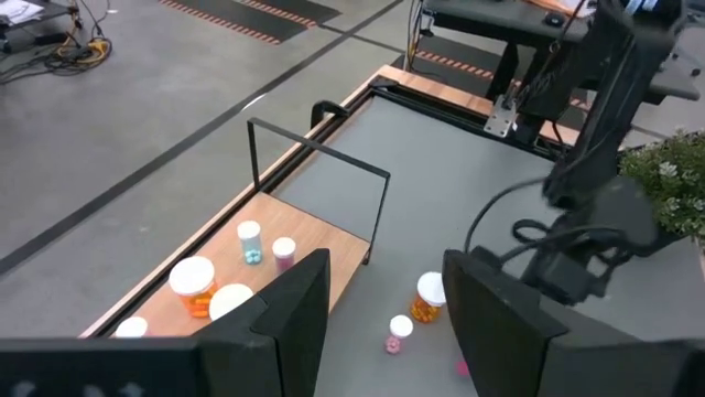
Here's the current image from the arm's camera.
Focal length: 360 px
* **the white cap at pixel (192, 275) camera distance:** 37 cm
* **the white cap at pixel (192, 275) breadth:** 4 cm
